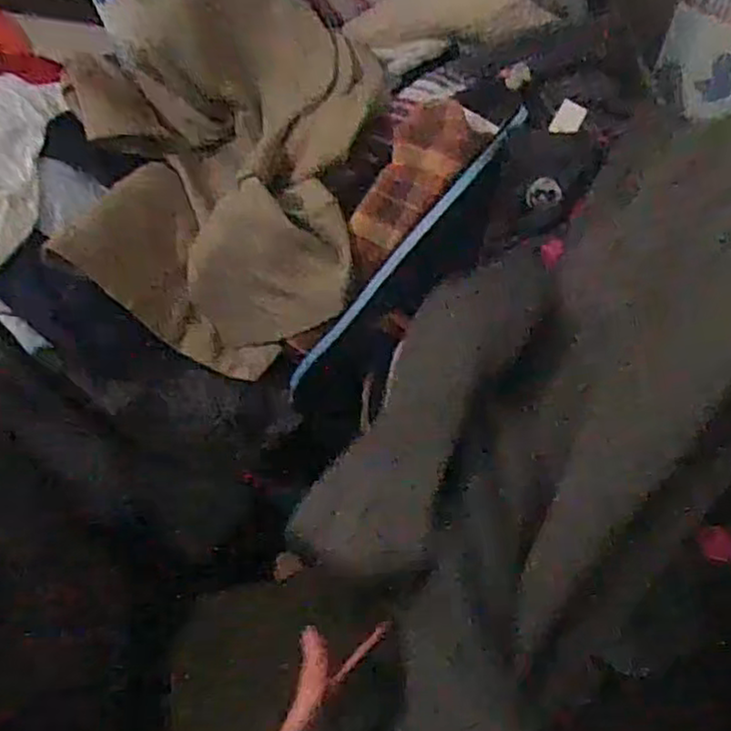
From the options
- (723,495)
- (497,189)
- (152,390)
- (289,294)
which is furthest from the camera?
(152,390)

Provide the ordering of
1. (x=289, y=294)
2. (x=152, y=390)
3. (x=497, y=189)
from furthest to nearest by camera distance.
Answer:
(x=152, y=390) > (x=289, y=294) > (x=497, y=189)

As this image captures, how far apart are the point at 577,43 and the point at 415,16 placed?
25.8cm

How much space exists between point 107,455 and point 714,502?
0.80m

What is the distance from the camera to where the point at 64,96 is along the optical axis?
1.09 m

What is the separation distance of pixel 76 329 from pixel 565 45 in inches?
29.95

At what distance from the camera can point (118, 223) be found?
1.01 metres

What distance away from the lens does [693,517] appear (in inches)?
27.28

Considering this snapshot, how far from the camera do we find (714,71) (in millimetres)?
1128

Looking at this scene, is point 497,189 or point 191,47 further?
point 191,47

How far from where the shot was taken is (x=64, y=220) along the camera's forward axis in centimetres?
96.6

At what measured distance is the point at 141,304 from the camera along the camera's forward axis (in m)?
1.03

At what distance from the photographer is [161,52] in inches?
43.06

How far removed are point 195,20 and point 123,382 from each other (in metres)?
0.55

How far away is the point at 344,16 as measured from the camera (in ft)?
3.52

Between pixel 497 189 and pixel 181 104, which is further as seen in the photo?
pixel 181 104

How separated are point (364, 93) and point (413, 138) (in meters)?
0.13

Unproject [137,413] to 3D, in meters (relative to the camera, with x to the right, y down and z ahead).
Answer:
(-0.333, 0.072, 1.046)

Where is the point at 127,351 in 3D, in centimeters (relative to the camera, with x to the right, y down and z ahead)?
(-34.1, -1.9, 103.1)

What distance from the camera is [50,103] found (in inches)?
42.13

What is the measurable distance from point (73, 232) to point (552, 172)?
2.065 ft

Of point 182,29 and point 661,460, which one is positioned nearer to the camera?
point 661,460

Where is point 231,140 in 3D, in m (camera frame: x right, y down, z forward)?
(-0.215, -0.364, 1.163)
